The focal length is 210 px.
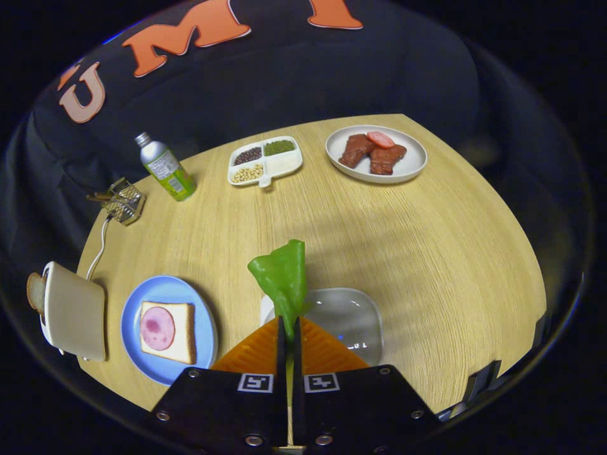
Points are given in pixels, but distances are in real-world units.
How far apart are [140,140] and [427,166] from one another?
55.6cm

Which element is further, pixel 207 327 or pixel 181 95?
pixel 181 95

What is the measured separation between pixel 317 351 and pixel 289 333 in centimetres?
3.1

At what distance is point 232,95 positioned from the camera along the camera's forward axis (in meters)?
0.455

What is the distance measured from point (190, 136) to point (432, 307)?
31.14 inches

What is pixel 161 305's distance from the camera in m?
0.228

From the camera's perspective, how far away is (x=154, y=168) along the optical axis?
0.316m

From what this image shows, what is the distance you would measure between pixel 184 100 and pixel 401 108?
0.673 m

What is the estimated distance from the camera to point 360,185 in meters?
0.336

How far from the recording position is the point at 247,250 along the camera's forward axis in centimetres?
29.8

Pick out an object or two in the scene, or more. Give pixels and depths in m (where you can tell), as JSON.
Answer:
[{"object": "leafy greens", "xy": [282, 278], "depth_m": 0.157}, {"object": "blue plate", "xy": [199, 313], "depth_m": 0.229}, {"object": "toaster", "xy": [72, 311]}, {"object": "wooden table", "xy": [416, 252], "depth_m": 0.245}, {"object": "clear glass tray", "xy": [351, 319]}]

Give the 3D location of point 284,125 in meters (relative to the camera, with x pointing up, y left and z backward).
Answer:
(0.365, 0.053, -0.572)

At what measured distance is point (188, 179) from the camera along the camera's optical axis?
15.83 inches

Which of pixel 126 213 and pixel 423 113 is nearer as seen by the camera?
pixel 126 213

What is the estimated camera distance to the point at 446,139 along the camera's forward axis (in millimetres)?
586

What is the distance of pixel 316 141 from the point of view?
0.448m

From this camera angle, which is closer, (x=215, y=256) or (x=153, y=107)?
(x=215, y=256)

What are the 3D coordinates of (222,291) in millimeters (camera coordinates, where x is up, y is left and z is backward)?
(-103, 113, -264)
